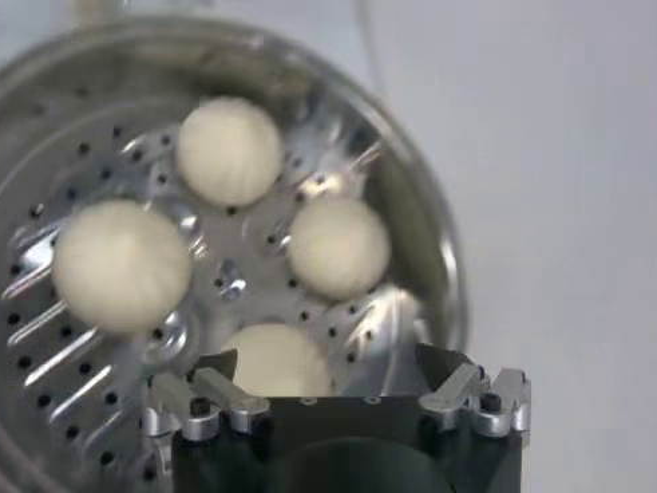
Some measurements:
Tell me the distance from the viewpoint to the baozi at <122, 264>. The image puts the baozi at <122, 264> at a depth of 22.5 centimeters.
What is the true 3D distance from pixel <204, 414> to the baozi at <122, 264>? Between pixel <204, 414> and the baozi at <122, 264>, the distance is 11.5 centimeters.
Distance of pixel <224, 209> from the lens? In camera coordinates, pixel <224, 209> has a depth of 31.3 centimeters.
How much more distant than pixel <106, 280> is pixel <399, 200>? The camera's distance to pixel <399, 200> is greater than its distance to pixel <106, 280> by 10.4 centimeters.
